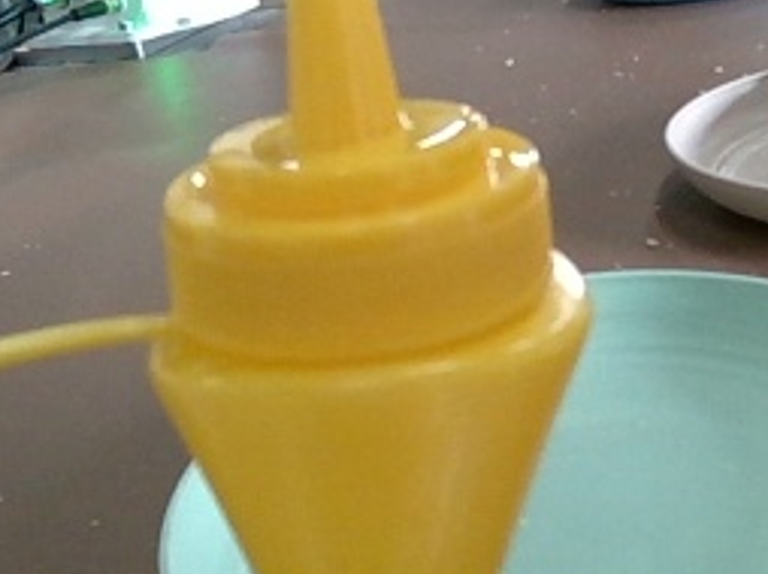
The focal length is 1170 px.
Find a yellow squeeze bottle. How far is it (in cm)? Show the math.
Pixel: (373, 339)
Endpoints: (157, 344), (541, 441)
Apparent size = sqrt((541 - 157)**2 + (441 - 344)**2) = 396 px
Physical size ~ 3.8 cm
Depth = focal length * physical size / apparent size = 1170 * 3.8 / 396 = 11.2 cm
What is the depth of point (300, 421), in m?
0.104
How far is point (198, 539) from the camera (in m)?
0.282
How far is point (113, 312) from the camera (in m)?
0.486
